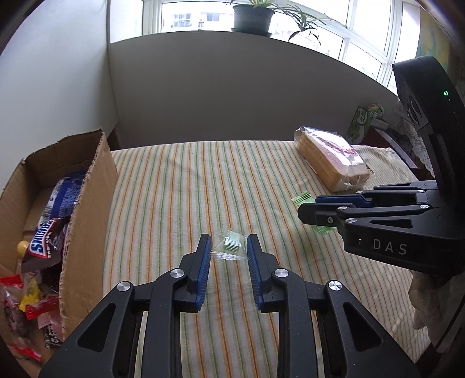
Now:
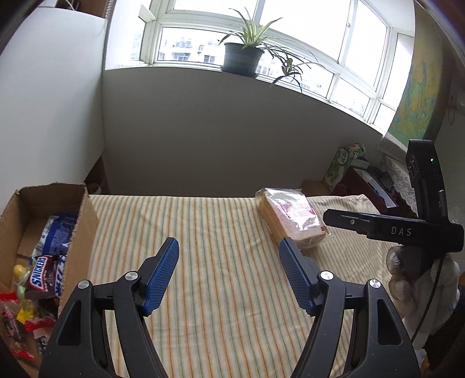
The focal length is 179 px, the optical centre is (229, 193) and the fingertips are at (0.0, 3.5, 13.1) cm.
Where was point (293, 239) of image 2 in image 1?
[343, 175]
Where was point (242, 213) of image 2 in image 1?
[283, 154]
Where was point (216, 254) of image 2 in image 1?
[265, 194]
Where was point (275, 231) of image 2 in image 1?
[322, 170]
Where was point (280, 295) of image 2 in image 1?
[339, 238]
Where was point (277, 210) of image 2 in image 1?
[322, 147]
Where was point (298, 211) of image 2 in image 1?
[341, 149]
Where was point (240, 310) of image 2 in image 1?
[302, 257]
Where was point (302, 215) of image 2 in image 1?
[346, 152]
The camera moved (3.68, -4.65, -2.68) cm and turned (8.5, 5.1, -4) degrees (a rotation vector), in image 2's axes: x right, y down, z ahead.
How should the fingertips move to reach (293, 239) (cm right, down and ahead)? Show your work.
Same point in image 1: (343, 175)
Lens distortion: too large to triangulate
Depth ~ 21.7 cm
Right of the camera ~ 8.4 cm
Down from the camera ~ 6.0 cm
Offset = (right, down, depth) - fingertips = (8.4, 6.0, 21.7) - (0.0, 3.5, 13.1) = (8.4, 2.5, 8.6) cm
Would the fingertips close on that exact spot? no
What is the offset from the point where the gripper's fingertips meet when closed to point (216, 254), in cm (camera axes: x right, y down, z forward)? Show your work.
Same point in image 1: (265, 194)
Lens distortion: small
Without the rotation = (265, 194) rotated by (-8.5, -5.1, 4) degrees = (248, 223)
Shift in x = 248 - 216 = 32 px
Pixels from centre = 248 - 229 = 19 px
Depth = (focal length * move right - pixels from centre * move ahead) / shift = (179 * 3.68 - 19 * (-2.68)) / 32 = (658.72 - (-50.92)) / 32 = 709.64 / 32 = 22.2 cm
Right of the camera ~ -1.6 cm
Down from the camera ~ 7.9 cm
Offset = (right, down, depth) - fingertips = (-1.6, 7.9, 22.2) - (0.0, 3.5, 13.1) = (-1.6, 4.4, 9.1) cm
Would the fingertips close on that exact spot? no
